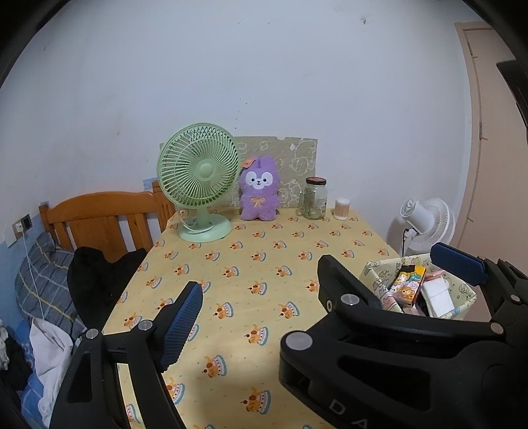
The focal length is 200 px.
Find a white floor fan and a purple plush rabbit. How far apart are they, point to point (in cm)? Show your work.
White floor fan: at (431, 222), depth ~ 66.7 cm
Purple plush rabbit: at (259, 181), depth ~ 66.7 cm
Gap across the image ~ 75.3 cm
Depth gap = 66.7 - 66.7 = 0.0 cm
Total distance = sqrt(gap across the image**2 + depth gap**2) = sqrt(75.3**2 + 0.0**2) = 75.3 cm
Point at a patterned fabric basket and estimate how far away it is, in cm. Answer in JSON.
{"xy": [373, 274], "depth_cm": 28.1}
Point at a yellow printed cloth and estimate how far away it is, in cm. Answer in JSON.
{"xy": [257, 276], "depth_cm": 43.7}
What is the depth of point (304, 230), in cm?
63.1
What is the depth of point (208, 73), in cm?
54.5
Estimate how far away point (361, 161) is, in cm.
74.3
